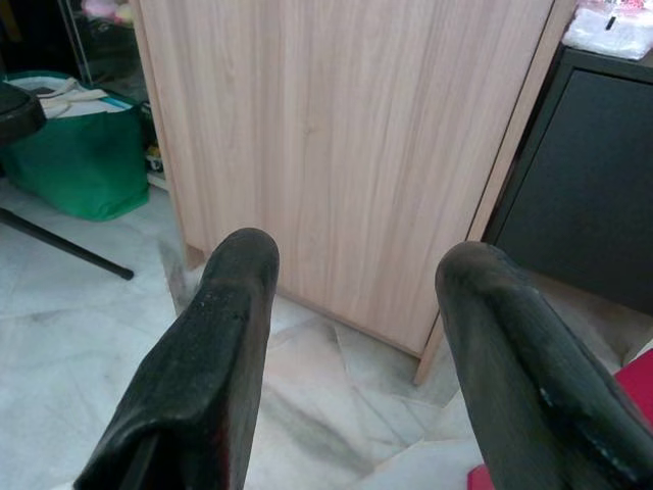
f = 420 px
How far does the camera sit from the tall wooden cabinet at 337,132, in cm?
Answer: 54.8 centimeters.
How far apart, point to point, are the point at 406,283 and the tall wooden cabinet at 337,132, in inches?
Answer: 9.8 inches.
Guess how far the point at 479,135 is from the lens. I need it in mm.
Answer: 460 millimeters.
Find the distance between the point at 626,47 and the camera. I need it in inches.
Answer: 19.2 inches.
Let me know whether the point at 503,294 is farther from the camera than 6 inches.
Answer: No.
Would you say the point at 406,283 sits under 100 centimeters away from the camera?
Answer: Yes.
